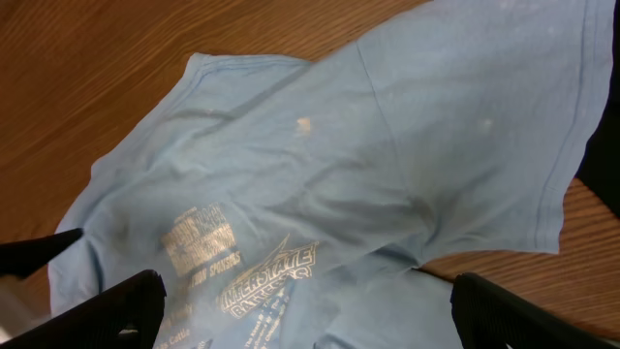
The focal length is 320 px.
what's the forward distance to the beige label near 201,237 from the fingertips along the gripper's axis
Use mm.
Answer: 205
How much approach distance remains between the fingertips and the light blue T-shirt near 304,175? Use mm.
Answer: 195
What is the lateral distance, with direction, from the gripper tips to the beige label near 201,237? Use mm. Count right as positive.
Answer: -115
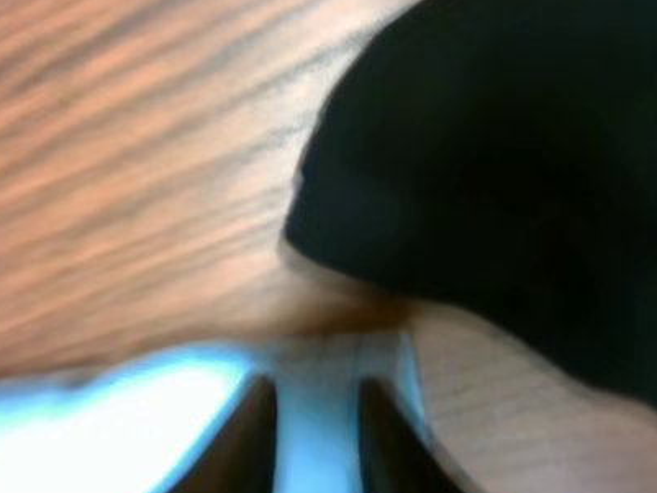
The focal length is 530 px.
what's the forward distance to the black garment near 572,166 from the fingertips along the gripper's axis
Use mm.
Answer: 17
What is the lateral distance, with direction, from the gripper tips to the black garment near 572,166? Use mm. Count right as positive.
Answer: 46
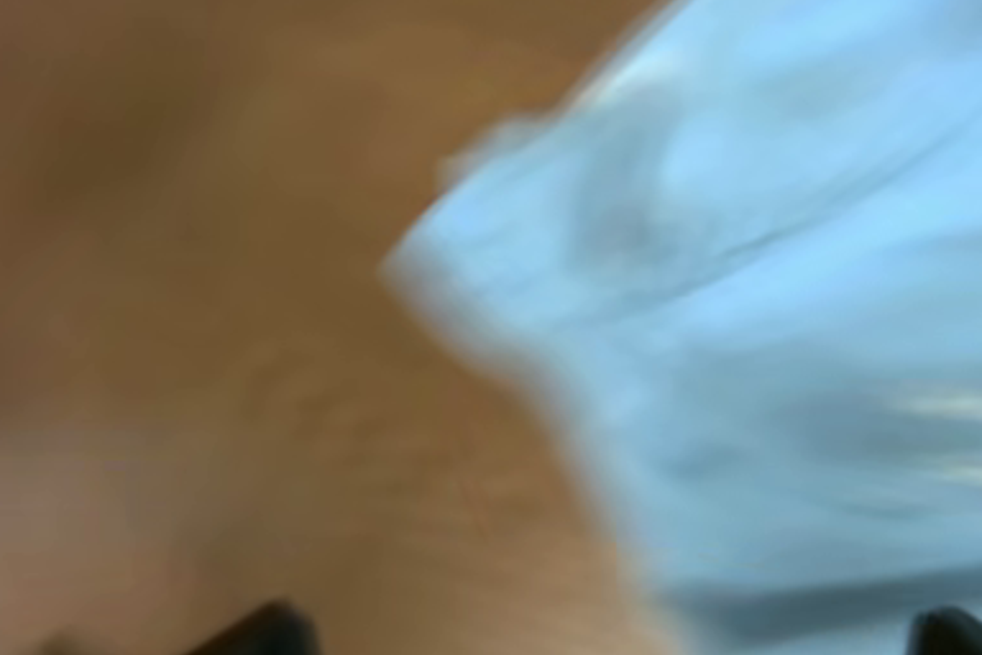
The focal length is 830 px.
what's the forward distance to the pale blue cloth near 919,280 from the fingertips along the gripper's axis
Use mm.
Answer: 178
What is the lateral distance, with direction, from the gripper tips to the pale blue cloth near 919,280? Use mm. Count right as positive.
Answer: 98
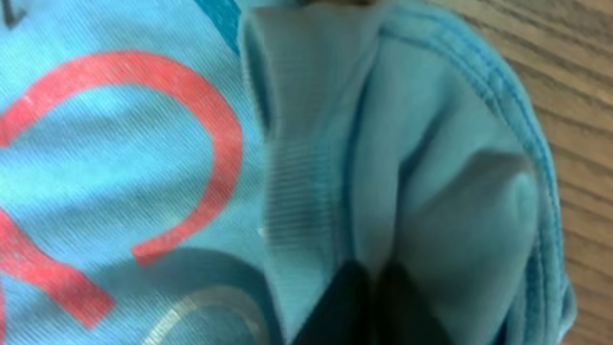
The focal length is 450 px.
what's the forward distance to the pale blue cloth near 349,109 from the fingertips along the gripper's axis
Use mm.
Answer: 24
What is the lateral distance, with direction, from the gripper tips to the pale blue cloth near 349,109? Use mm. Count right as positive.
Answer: -5
